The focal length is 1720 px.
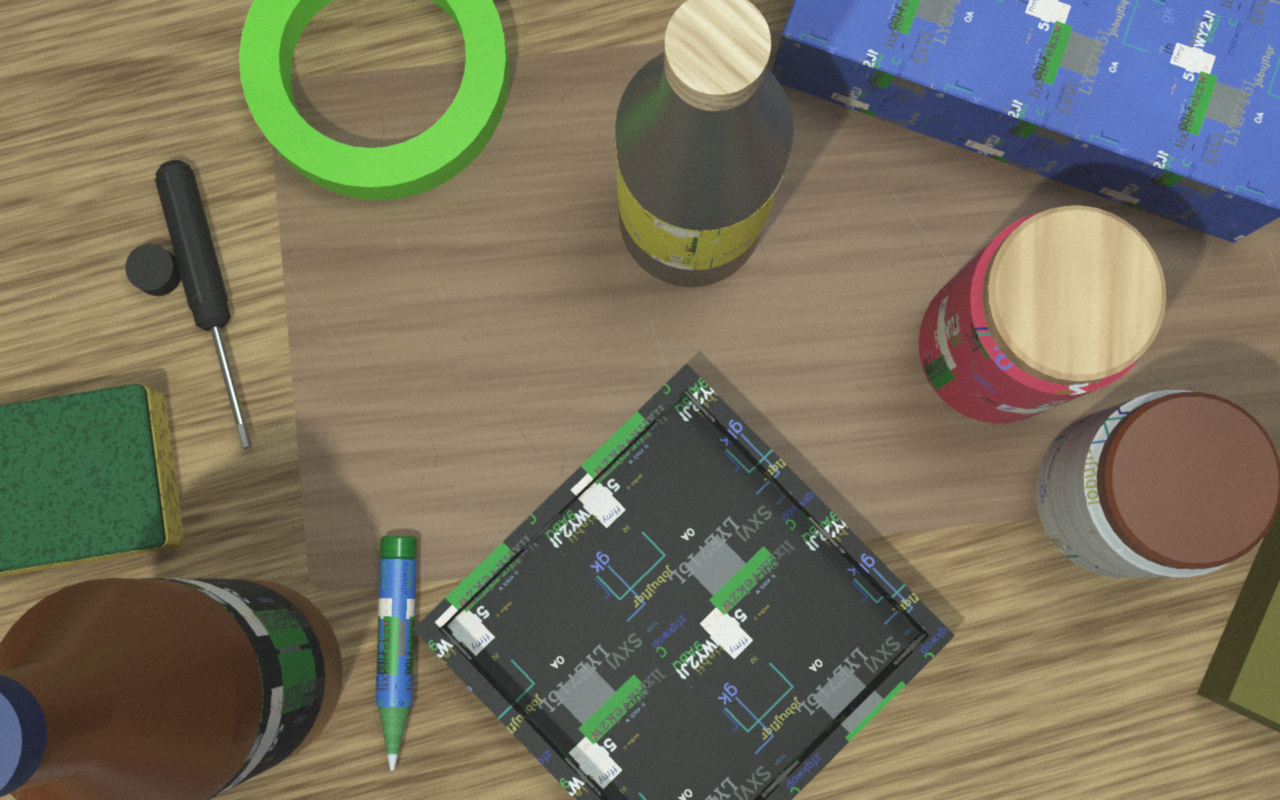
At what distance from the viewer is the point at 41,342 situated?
709 millimetres

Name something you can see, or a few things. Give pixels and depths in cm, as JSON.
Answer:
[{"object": "tray", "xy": [684, 617], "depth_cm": 69.4}, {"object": "screwdriver", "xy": [199, 268], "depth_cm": 69.7}]

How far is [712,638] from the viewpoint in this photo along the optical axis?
2.274ft

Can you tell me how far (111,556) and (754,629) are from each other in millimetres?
258

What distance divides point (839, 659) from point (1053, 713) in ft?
0.293

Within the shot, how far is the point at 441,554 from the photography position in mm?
699

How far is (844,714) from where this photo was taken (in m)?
0.678

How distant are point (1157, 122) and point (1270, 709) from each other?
0.229 m

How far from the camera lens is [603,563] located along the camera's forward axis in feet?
2.284

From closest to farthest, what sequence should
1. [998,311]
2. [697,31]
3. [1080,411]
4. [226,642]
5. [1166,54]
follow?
[697,31] → [226,642] → [998,311] → [1166,54] → [1080,411]

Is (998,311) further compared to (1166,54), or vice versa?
(1166,54)

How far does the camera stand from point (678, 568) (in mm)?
696

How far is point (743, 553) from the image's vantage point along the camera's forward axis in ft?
2.286

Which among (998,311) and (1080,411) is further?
(1080,411)

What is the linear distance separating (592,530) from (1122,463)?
0.213 meters

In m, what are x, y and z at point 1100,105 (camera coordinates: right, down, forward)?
(0.176, -0.113, 0.657)

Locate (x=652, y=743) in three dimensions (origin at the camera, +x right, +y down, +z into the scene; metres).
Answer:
(0.005, 0.138, 0.689)

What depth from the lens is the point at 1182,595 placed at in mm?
699
